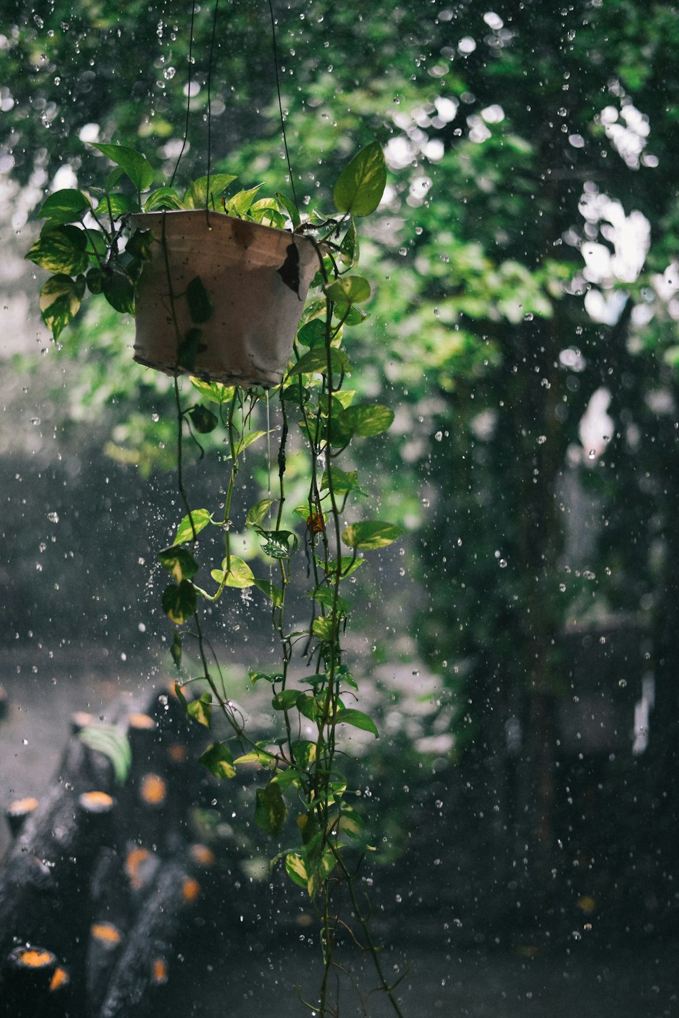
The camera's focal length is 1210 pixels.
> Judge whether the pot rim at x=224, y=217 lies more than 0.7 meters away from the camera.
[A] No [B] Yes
B
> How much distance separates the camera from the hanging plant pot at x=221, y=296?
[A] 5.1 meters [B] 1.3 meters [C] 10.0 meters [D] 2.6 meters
B
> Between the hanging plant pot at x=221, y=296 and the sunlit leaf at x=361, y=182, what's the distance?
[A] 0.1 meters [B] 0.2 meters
B
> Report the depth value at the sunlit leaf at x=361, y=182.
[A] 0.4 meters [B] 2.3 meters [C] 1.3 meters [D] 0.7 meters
C
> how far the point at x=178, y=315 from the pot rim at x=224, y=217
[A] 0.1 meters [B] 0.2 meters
A
